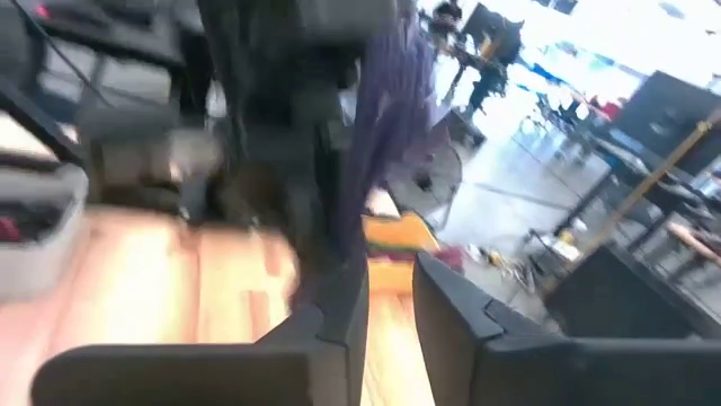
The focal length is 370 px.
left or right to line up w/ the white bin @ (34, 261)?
left

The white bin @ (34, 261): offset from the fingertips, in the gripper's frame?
left 31.9 centimetres, down 11.5 centimetres, forward 20.7 centimetres

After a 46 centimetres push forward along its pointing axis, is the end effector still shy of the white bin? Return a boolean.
false

